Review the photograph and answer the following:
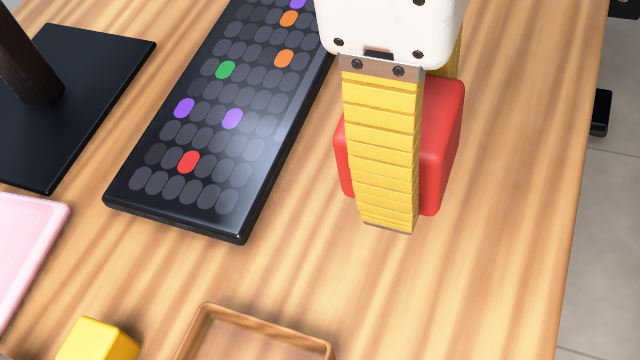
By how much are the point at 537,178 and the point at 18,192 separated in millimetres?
727

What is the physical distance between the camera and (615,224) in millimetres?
1461

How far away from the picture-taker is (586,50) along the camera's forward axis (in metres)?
0.829

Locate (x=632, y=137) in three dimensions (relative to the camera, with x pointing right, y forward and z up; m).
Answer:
(0.889, 1.600, 0.121)

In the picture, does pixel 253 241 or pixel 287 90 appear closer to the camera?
pixel 253 241

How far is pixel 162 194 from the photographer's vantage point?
754 millimetres

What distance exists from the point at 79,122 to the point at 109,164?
9.8 centimetres

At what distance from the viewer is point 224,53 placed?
35.08 inches

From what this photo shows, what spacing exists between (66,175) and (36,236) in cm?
11.5

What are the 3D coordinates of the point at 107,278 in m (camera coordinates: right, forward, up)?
(-0.273, 0.724, -0.127)

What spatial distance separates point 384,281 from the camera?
2.202 ft

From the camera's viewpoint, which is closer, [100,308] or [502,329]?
[502,329]

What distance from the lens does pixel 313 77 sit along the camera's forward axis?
32.92 inches

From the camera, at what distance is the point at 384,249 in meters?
0.694

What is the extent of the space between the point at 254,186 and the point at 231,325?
182 millimetres

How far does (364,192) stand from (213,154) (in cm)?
52.6

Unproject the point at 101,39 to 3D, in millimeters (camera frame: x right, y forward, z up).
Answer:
(-378, 973, 243)

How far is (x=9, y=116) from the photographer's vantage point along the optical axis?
897mm

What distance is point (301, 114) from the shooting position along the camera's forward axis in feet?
2.636

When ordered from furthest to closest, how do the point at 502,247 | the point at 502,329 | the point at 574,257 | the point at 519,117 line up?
the point at 574,257 > the point at 519,117 > the point at 502,247 > the point at 502,329

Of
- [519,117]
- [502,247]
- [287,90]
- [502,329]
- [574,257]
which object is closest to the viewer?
[502,329]

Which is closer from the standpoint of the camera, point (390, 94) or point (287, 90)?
point (390, 94)

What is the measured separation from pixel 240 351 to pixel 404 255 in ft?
0.735
